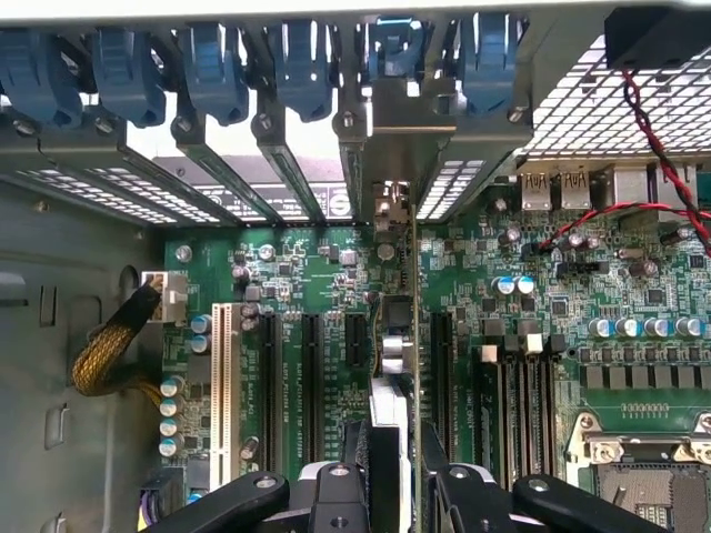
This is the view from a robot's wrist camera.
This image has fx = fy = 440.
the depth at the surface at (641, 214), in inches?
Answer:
7.6 in.
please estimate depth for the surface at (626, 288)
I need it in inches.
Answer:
8.3 in.
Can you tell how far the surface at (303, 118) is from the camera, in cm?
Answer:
10.3 cm.
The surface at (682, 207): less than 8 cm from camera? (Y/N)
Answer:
N.
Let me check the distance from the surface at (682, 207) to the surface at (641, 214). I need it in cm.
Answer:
1.5 cm.
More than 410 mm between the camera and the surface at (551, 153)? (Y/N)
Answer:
N.
